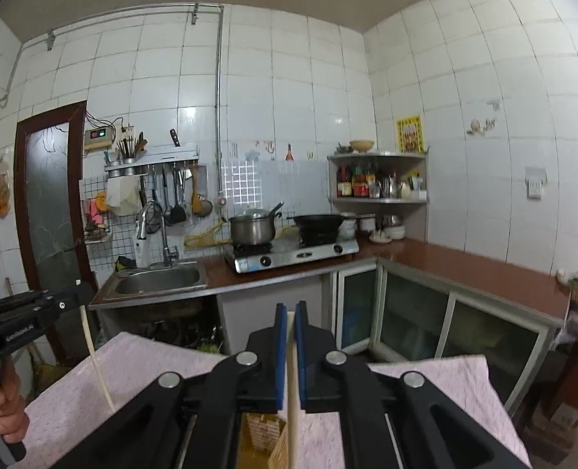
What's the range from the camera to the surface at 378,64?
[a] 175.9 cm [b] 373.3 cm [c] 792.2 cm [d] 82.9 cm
[a] 175.9 cm
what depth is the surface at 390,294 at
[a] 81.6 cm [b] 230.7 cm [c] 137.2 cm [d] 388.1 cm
[c] 137.2 cm
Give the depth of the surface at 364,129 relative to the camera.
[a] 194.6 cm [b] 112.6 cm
[a] 194.6 cm
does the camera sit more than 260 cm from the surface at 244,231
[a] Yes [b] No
[b] No
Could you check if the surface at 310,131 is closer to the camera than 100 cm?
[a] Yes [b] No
[b] No
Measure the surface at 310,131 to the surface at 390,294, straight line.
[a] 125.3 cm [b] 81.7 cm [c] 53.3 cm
[a] 125.3 cm
